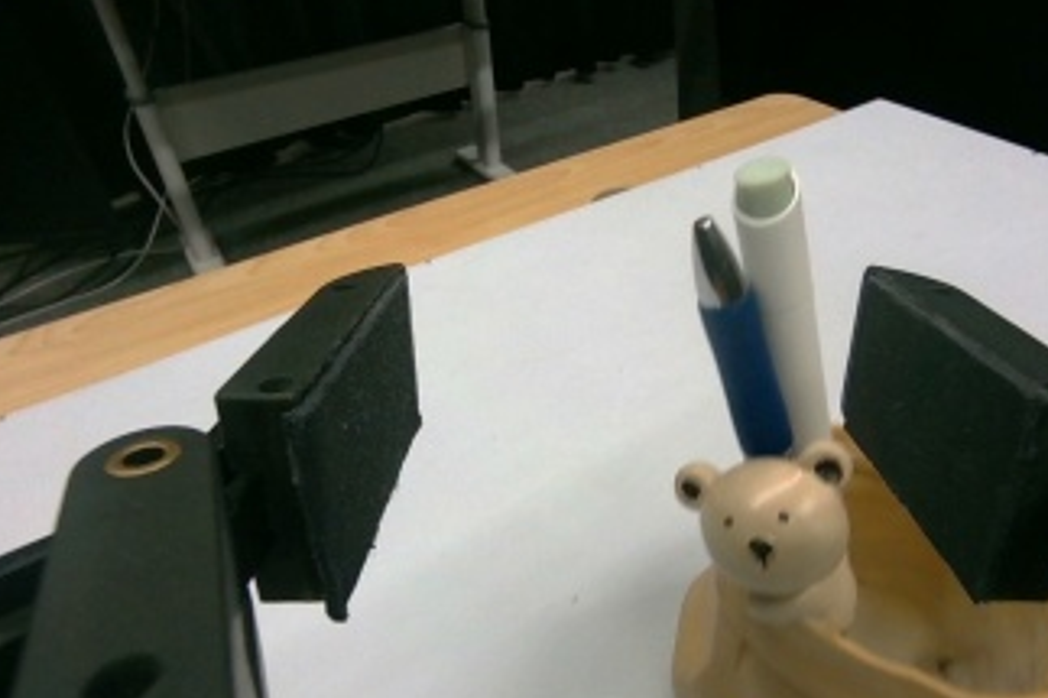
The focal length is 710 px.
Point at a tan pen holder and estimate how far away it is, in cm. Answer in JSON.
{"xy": [796, 689], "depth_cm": 14.8}
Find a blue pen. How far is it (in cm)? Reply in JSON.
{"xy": [728, 306], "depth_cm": 13.5}
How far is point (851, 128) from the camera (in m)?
0.514
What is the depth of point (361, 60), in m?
1.597
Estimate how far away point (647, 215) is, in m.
0.421
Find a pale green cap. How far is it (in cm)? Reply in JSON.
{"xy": [764, 176], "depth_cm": 13.0}
